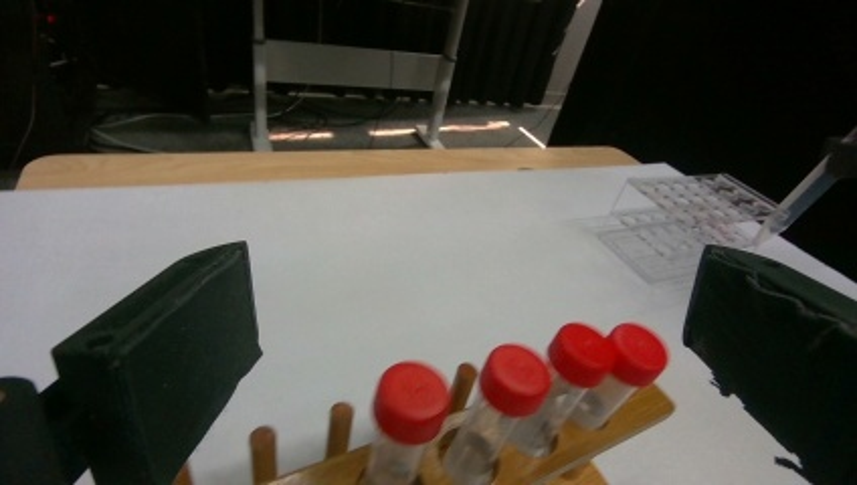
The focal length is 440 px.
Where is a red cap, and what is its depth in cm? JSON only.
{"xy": [512, 378], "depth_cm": 13.1}
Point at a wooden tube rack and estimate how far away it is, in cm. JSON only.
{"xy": [573, 455], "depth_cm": 17.0}
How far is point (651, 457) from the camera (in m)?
0.27
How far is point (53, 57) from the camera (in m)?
1.37
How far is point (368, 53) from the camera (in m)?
1.72
